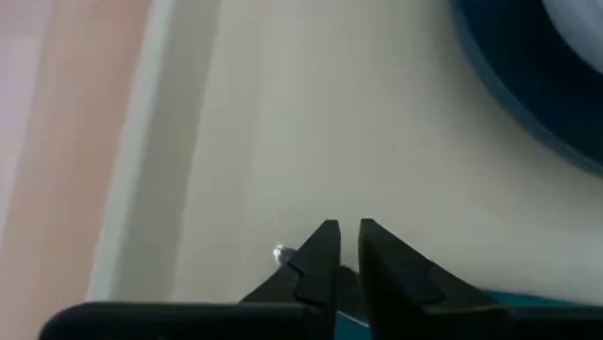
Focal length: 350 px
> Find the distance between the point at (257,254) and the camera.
5.6 inches
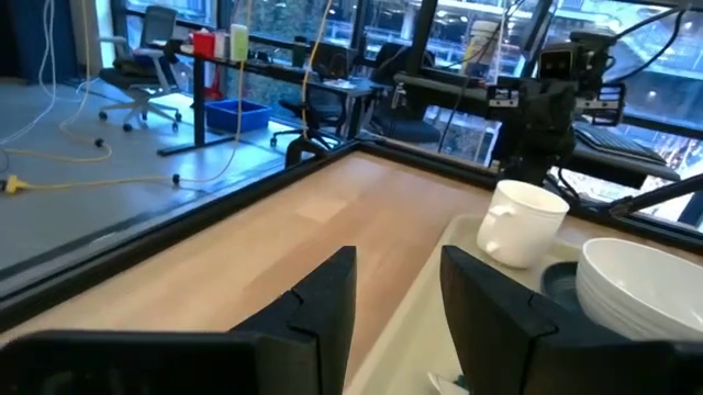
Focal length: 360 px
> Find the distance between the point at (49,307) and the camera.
10.6 inches
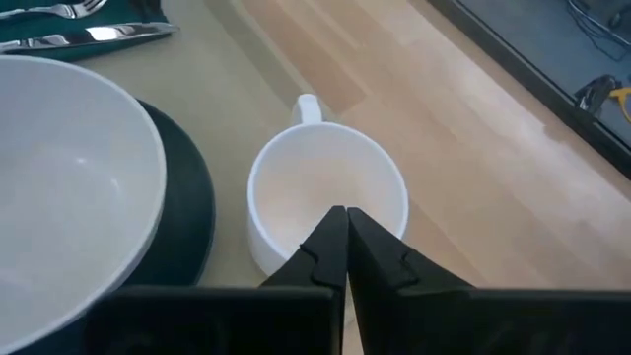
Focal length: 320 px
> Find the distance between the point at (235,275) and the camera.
9.0 inches
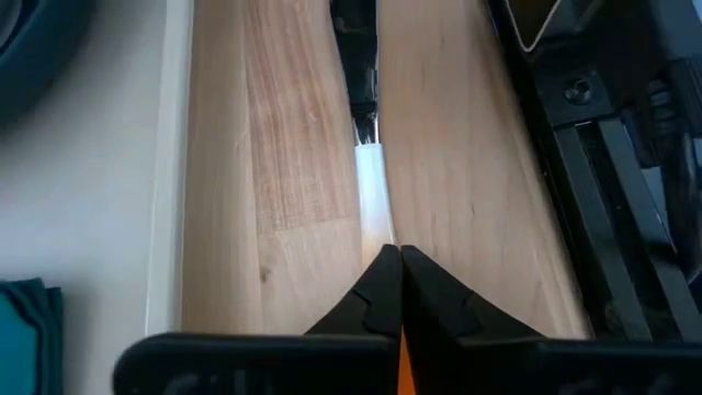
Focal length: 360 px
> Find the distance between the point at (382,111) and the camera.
5.0 inches
